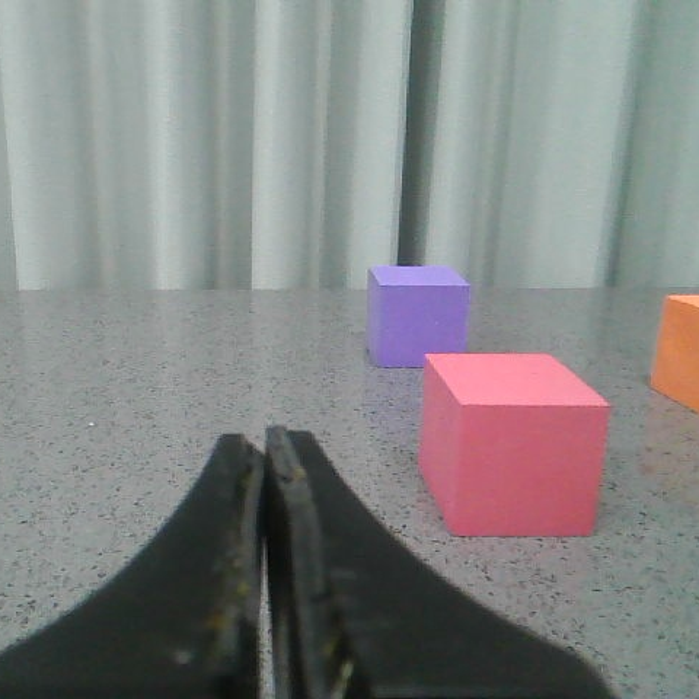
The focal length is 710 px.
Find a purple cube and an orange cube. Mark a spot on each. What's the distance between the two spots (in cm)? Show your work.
Purple cube: pixel (417, 305), depth ≈ 48.2 cm
Orange cube: pixel (689, 372), depth ≈ 43.2 cm
Gap in the image plane ≈ 15.7 cm
Depth gap = 48.2 − 43.2 = 5.0 cm
Distance = √(gap in the image plane² + depth gap²) = √(15.7² + 5.0²) = 16.5 cm
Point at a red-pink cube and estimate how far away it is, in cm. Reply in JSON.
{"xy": [514, 428], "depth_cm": 28.8}
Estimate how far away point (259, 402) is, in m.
0.436
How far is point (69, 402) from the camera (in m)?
0.435
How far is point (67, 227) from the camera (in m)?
0.709
